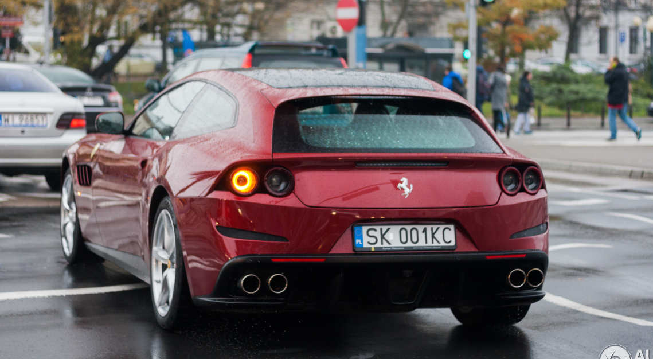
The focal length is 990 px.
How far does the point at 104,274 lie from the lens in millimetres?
6914

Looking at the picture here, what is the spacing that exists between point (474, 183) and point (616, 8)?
177 ft

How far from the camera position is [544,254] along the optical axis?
4847 mm

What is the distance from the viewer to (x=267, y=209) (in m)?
4.47

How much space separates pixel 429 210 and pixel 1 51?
4558cm

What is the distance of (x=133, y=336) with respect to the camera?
16.8ft

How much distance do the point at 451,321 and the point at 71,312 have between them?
85.2 inches

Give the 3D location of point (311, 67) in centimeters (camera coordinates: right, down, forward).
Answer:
(-9, -63, 564)

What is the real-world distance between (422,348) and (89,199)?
282 centimetres

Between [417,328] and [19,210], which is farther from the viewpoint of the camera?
[19,210]

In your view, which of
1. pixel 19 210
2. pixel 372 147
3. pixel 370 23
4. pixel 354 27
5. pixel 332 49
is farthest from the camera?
pixel 370 23

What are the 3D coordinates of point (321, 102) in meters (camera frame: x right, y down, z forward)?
(-0.03, -0.38, 4.85)

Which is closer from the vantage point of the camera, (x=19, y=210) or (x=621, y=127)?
(x=19, y=210)

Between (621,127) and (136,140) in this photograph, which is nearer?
(136,140)

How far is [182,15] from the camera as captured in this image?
3574 centimetres

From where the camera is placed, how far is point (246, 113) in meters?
4.89

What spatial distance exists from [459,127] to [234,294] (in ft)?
4.61

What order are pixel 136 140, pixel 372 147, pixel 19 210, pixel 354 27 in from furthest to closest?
pixel 354 27, pixel 19 210, pixel 136 140, pixel 372 147

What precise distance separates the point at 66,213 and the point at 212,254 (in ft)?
10.4

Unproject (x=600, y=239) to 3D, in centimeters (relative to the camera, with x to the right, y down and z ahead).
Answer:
(246, 54, 895)

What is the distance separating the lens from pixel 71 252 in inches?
283

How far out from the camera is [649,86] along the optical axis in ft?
137

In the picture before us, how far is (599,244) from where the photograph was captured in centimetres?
866
